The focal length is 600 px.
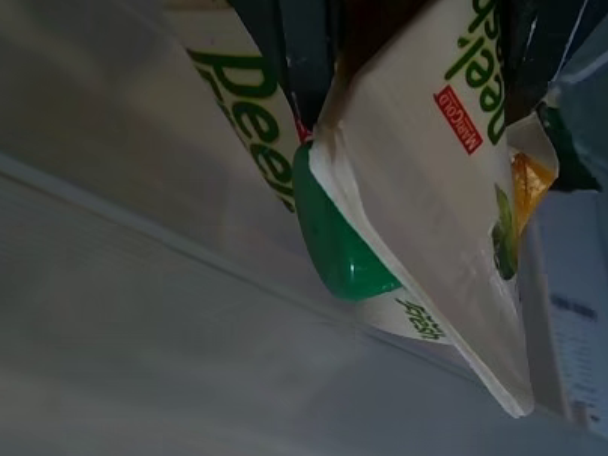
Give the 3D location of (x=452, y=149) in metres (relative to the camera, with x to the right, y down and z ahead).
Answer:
(0.021, -0.011, 0.083)

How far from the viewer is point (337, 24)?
76 millimetres

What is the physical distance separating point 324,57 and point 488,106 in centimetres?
2.6

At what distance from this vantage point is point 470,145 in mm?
86

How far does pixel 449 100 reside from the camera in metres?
0.08

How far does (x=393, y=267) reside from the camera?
7.8 centimetres

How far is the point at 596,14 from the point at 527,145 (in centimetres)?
4.8

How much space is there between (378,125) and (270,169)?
0.184 ft

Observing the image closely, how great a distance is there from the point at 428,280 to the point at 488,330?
19mm

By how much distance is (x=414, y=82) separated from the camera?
0.08 metres

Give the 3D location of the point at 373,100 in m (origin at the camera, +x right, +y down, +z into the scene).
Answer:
(0.008, -0.015, 0.071)

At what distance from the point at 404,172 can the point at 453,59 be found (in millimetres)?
19

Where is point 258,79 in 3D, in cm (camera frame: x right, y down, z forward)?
(-0.8, -2.7, 10.9)

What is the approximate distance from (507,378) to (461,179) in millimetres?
35

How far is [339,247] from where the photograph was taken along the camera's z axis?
0.10m

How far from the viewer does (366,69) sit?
0.235 feet

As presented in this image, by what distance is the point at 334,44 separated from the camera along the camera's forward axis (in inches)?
3.05

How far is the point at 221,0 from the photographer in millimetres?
105
